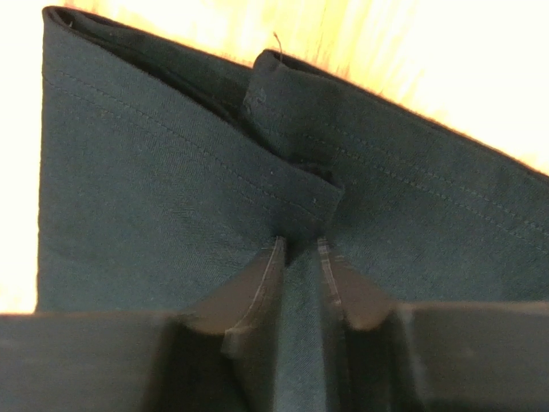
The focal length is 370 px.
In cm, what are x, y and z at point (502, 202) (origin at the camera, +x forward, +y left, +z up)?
(12.8, -8.3, 0.1)

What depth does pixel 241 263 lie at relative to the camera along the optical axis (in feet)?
0.550

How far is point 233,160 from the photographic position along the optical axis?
0.143 metres

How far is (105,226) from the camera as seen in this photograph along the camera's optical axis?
182 mm

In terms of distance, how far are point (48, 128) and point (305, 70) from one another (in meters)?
0.113

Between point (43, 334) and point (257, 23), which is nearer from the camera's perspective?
point (43, 334)

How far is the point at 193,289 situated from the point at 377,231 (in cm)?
9.8

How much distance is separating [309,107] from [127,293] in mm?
145

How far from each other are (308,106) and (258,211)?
0.046 meters

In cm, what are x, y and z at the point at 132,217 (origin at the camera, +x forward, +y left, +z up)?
(17.4, 6.5, -0.5)

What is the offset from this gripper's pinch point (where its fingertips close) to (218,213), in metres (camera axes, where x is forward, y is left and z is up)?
(0.007, 0.033, 0.014)

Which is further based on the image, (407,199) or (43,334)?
(407,199)

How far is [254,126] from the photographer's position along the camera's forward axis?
13.4 centimetres

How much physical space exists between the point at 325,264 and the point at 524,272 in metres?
0.086

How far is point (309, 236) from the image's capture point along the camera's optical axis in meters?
0.147

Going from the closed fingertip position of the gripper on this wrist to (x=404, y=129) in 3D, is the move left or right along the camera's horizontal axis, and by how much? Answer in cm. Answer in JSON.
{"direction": "right", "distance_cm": 3.5}

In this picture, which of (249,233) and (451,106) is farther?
(249,233)

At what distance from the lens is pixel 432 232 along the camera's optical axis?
0.139 m

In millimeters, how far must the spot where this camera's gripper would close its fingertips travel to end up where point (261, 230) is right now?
17

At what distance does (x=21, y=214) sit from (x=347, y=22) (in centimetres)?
19.1

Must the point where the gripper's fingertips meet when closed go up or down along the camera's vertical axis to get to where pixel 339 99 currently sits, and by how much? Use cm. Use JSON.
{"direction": "up", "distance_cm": 5.3}

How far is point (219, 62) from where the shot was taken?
5.32 inches

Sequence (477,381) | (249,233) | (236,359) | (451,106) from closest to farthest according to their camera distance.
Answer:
(477,381), (236,359), (451,106), (249,233)

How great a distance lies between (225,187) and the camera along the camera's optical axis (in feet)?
0.488

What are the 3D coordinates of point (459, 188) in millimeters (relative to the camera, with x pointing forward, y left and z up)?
(129, -67, 6)

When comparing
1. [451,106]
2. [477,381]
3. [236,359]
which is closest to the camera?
[477,381]

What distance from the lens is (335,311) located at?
0.247 feet
